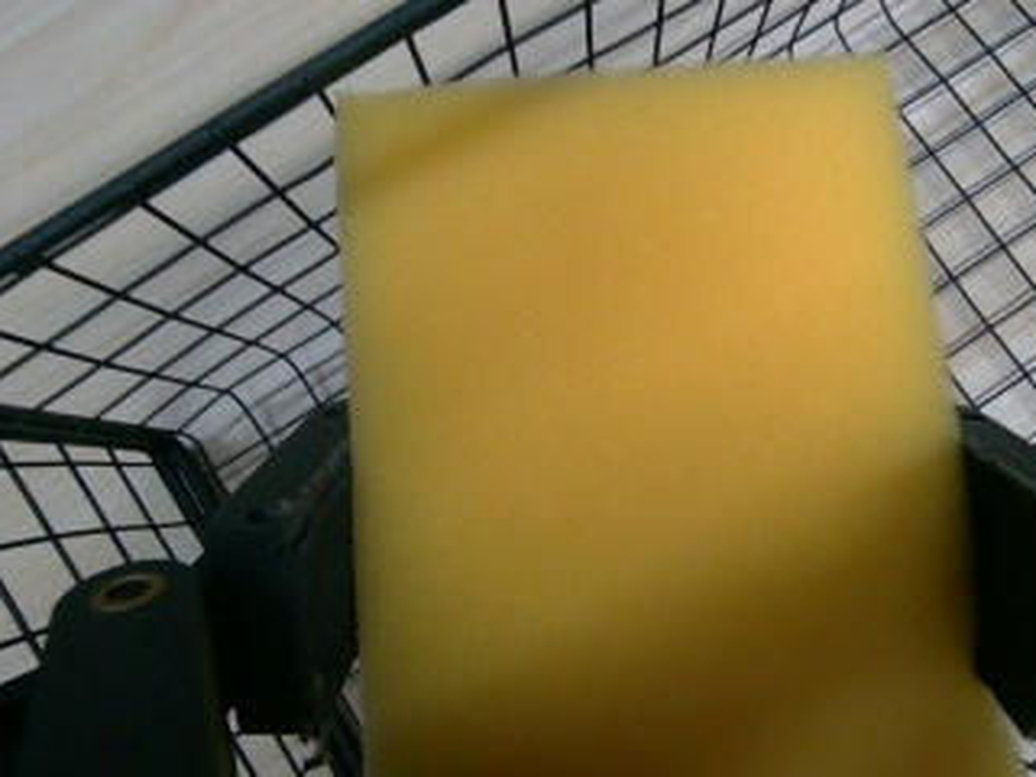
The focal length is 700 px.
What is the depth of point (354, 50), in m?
0.085
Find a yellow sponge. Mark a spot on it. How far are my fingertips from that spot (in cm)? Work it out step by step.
Where the fingertips would meet: at (643, 429), depth: about 11.2 cm
Yellow sponge: at (639, 438), depth: about 7.7 cm
Ahead = object depth - fingertip depth = 7.7 - 11.2 = -3.5 cm
Right of the fingertips: about -0.4 cm
Down from the fingertips: about -0.1 cm
Distance = sqrt(ahead^2 + right^2 + down^2) = sqrt((-3.5)^2 + (-0.4)^2 + (-0.1)^2) = 3.5 cm
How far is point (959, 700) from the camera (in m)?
0.077
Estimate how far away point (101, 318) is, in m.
0.156
